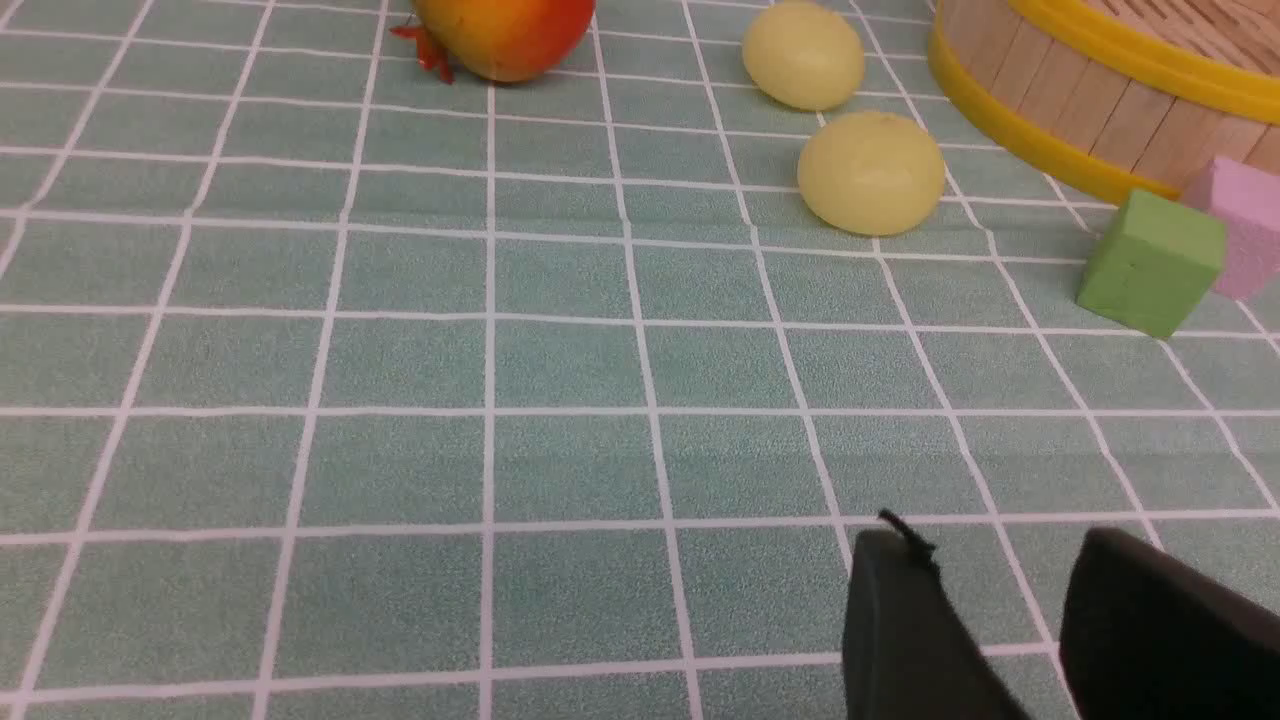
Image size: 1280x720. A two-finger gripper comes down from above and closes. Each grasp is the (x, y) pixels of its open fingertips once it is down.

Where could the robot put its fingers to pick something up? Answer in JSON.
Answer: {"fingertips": [[1060, 251], [1213, 313]]}

